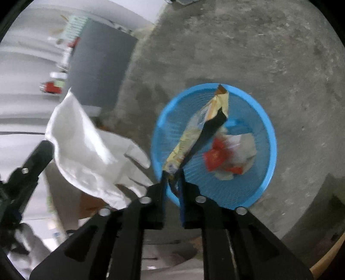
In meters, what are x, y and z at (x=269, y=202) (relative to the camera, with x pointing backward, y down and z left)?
(-0.309, 0.195, -0.315)

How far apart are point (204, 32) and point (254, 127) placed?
1.606 ft

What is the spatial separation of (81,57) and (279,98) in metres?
0.953

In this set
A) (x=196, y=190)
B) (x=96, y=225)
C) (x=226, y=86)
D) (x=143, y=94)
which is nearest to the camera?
(x=96, y=225)

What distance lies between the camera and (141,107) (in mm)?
672

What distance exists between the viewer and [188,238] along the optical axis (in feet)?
1.597

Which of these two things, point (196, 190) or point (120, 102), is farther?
point (120, 102)

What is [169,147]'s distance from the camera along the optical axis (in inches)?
12.66

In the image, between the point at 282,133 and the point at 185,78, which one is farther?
the point at 185,78

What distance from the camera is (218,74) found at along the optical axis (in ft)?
1.352

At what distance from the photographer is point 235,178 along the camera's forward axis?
1.039ft

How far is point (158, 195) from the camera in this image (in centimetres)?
8.5

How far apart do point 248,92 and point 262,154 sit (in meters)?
0.231

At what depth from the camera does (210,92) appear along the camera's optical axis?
22.9 centimetres

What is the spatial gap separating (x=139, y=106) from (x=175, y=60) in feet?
1.000

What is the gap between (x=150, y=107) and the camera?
2.062 ft

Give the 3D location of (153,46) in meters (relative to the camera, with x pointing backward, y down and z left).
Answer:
(-0.622, -0.560, 0.102)
